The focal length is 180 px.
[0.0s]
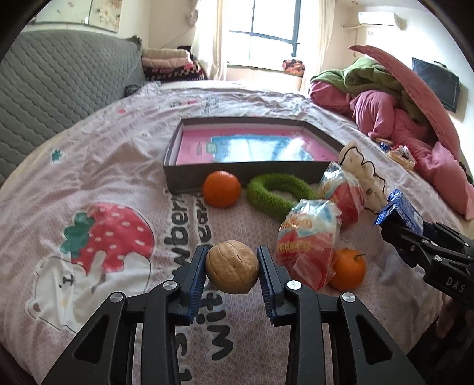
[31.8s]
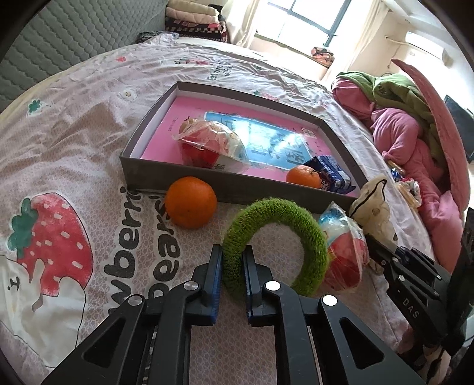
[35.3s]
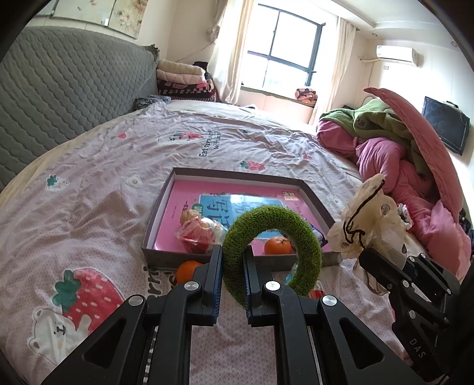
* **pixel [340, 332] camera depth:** 5cm
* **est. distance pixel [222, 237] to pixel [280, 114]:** 301cm
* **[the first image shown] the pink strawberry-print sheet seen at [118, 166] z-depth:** 26cm
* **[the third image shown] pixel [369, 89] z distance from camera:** 53cm
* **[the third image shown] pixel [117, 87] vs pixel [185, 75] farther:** Pixel [185, 75]
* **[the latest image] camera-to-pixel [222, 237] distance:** 22cm
